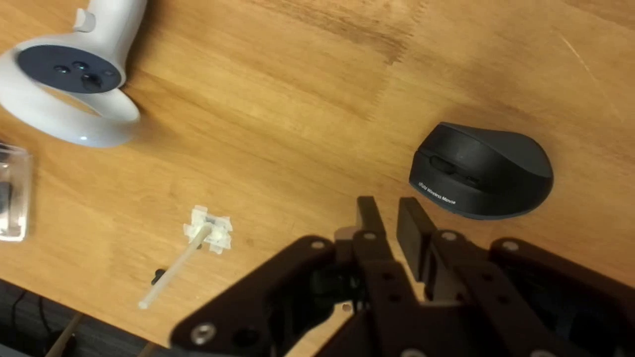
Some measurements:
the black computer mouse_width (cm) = 6.6
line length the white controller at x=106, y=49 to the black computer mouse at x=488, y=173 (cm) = 29.3
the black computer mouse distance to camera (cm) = 25.4
